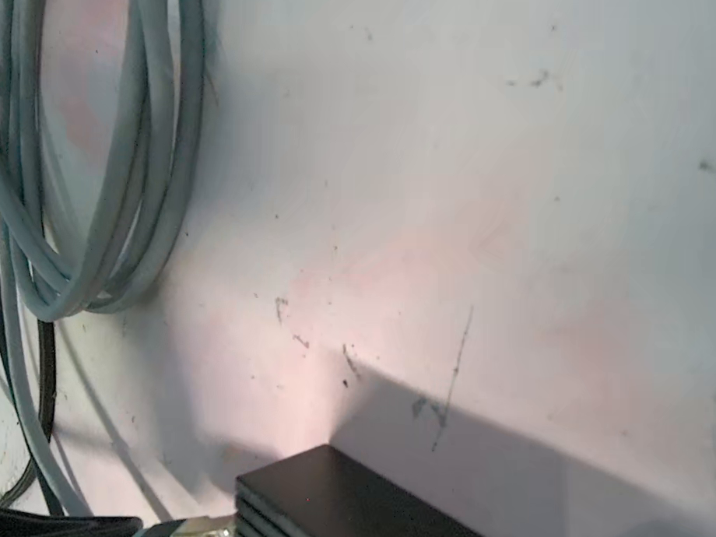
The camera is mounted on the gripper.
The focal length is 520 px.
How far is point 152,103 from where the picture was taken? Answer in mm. 173
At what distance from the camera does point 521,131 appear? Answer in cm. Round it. 10
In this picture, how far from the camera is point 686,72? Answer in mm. 78
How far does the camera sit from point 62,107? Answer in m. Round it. 0.27
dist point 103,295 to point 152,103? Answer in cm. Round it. 7
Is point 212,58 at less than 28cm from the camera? yes
